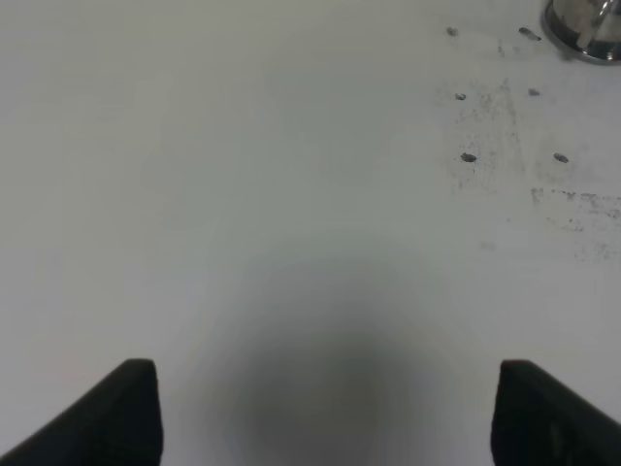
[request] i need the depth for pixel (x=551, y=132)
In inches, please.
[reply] 18.1 in
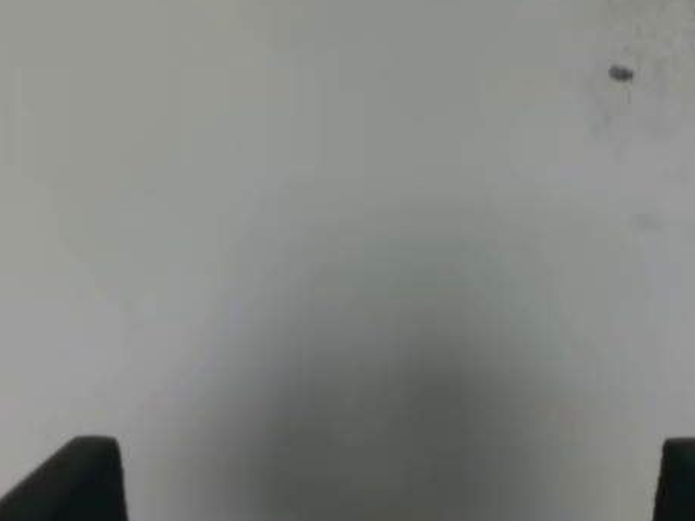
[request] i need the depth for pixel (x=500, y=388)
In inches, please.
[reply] 13.7 in
